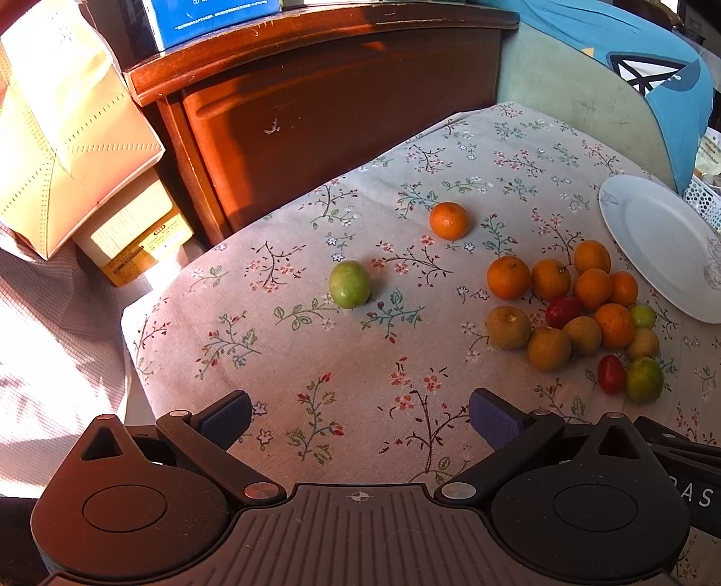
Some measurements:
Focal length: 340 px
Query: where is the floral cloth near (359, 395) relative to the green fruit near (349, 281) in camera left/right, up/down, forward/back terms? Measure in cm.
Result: Right: 0.6 centimetres, down: 6.7 centimetres, back: 2.2 centimetres.
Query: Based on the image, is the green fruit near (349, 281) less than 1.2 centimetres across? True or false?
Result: False.
